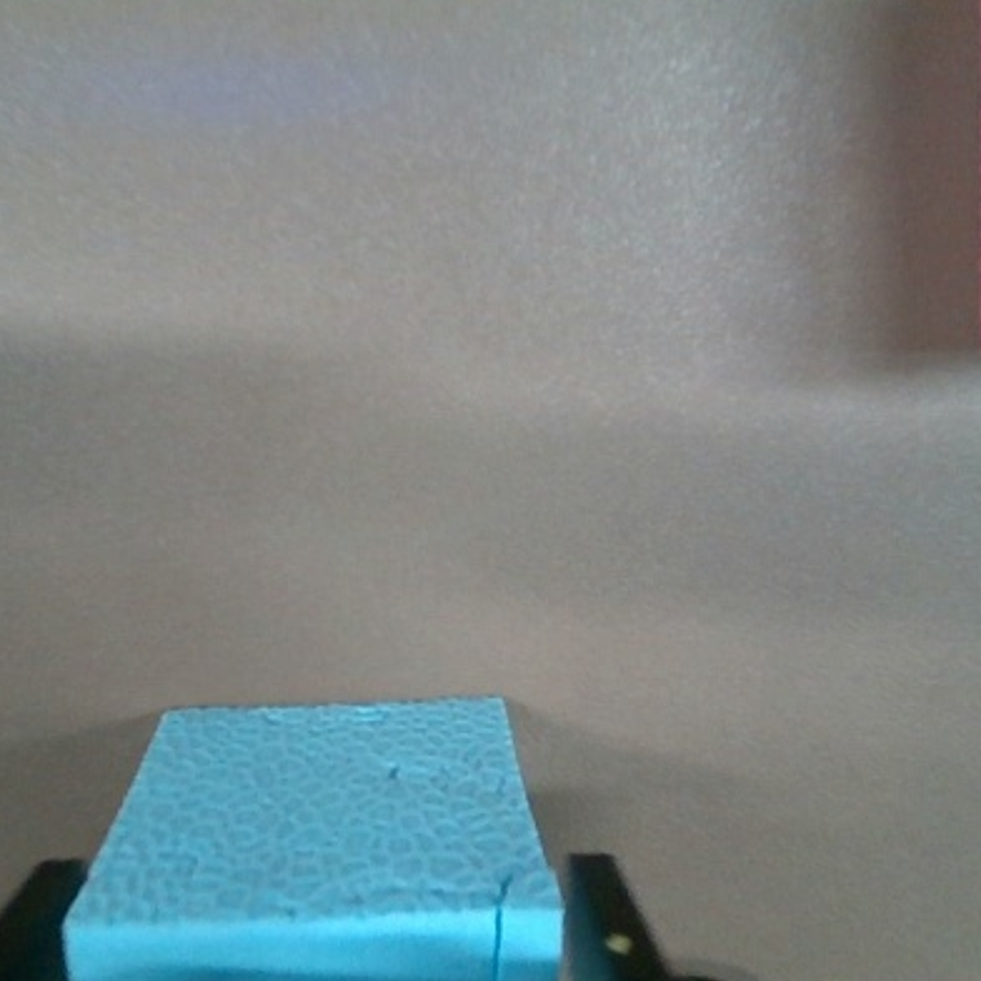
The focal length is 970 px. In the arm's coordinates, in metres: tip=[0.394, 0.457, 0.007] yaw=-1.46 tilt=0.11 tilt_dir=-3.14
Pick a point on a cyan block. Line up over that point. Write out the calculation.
Cyan block: at (314, 927)
Where the gripper would land: (329, 882)
Error right in the image ≈ 0.002 m
Error up in the image ≈ 0.026 m (measured parallel to the ground, though from here the point appears below the landing spot)
Image right, in the arm's axes = (cos(yaw), sin(yaw)) = (cos(-1.46), sin(-1.46)) = (0.111, -0.994)
Image up, in the arm's axes = (-sin(yaw), cos(yaw)) = (0.994, 0.111)
Move = error right · image right + error up · image up = 0.002 · (0.111, -0.994) + 0.026 · (0.994, 0.111) = (0.026, 0.001) m
Target = tip + move = (0.394, 0.457) + (0.026, 0.001) = (0.420, 0.458) m
Length of the move = √(0.026² + 0.001²) = 0.026 m
Lined up already (within 0.02 m)? 0.026 ≥ 0.02, so no
